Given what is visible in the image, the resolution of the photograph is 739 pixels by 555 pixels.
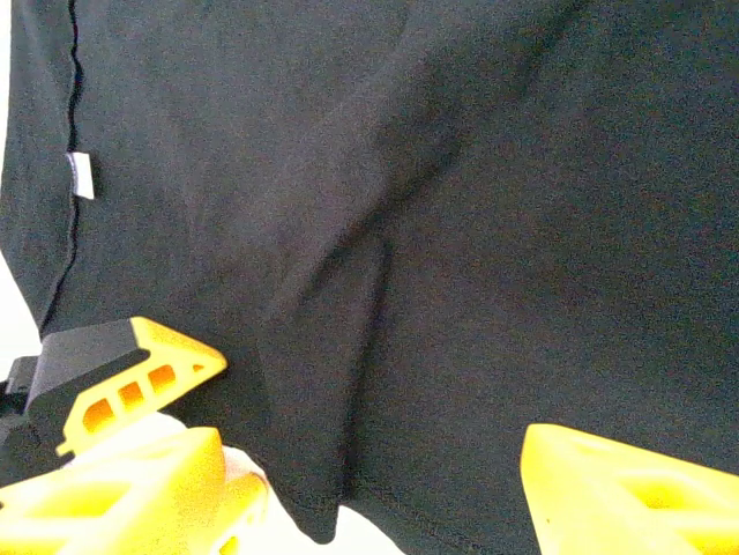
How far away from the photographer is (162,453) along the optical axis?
78 millimetres

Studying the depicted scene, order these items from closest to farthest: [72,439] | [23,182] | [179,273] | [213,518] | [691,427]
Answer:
1. [213,518]
2. [691,427]
3. [72,439]
4. [179,273]
5. [23,182]

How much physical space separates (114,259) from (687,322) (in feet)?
0.889

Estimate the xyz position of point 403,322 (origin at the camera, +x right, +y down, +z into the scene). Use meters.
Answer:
(0.014, 0.015, 0.165)

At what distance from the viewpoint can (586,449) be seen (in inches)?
3.06

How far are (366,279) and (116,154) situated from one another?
176mm

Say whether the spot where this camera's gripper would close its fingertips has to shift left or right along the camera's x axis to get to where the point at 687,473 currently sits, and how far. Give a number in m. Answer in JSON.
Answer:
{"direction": "right", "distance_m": 0.048}

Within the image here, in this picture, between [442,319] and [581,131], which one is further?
[442,319]

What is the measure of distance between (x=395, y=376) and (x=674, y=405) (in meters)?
0.086

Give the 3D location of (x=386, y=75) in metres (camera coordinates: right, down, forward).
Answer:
(0.008, -0.070, 0.156)

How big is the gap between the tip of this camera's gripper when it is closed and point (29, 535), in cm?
5.7

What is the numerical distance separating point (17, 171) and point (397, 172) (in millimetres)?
306

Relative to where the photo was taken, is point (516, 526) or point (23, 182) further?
point (23, 182)

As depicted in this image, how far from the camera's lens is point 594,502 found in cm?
6.5

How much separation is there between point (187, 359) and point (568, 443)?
0.472ft

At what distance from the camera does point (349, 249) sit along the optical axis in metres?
0.172

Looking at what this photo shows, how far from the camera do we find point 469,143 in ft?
0.477

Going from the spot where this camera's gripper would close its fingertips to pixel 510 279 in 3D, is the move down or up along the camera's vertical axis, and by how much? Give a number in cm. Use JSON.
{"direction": "up", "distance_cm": 3.5}

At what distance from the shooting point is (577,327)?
0.134 m

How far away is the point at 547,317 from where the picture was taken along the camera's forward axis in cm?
13.8

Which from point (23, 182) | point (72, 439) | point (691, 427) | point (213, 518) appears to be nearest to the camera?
point (213, 518)

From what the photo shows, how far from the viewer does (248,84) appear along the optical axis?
0.634 feet

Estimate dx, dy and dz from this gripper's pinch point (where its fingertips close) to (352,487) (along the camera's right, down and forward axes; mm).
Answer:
(-6, 48, 89)

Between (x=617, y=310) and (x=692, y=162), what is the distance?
4.3 cm

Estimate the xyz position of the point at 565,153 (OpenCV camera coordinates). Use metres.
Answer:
(0.059, -0.037, 0.132)

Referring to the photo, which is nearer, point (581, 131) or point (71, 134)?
point (581, 131)

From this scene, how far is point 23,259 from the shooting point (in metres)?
0.324
